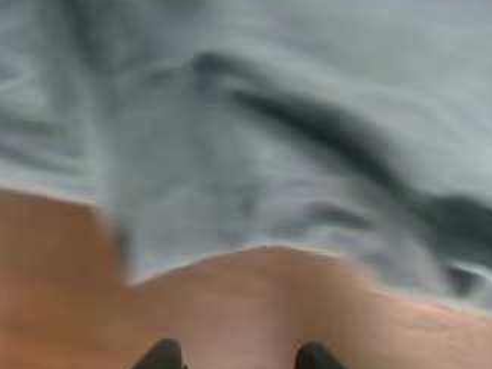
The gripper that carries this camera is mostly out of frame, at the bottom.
(1) Moving forward 3 cm along where it's aimed, does the hand stay short of the T-shirt at column 364, row 64? Answer yes or no.
Solution: Yes
(2) Is the T-shirt at column 364, row 64 left or right of the gripper, and by how much? Tell me briefly.
Solution: Looks like 3.7 cm right.
(3) To get the T-shirt at column 364, row 64 straight ahead of the gripper, up or down in its camera view? Tell me briefly.
Solution: Direction: up.
